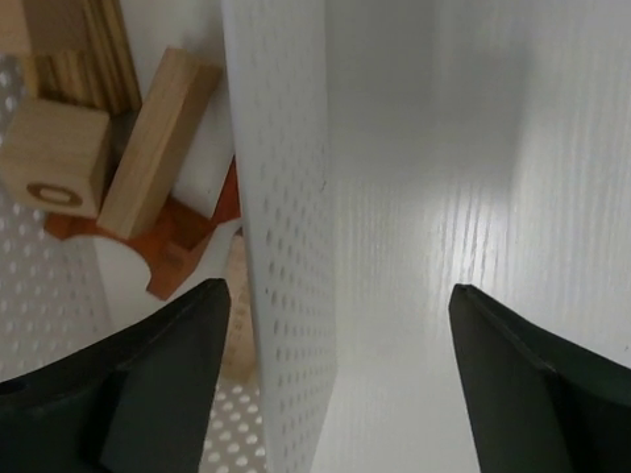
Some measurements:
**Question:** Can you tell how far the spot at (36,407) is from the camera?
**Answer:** The camera is 6.3 cm from the spot at (36,407).

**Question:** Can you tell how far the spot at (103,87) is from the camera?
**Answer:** The camera is 20.1 cm from the spot at (103,87).

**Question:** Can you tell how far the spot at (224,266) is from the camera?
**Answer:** The camera is 24.1 cm from the spot at (224,266).

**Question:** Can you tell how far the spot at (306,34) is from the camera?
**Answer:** The camera is 16.3 cm from the spot at (306,34).

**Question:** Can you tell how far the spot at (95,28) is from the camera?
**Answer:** The camera is 19.3 cm from the spot at (95,28).

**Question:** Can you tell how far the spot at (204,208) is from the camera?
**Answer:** The camera is 23.5 cm from the spot at (204,208).

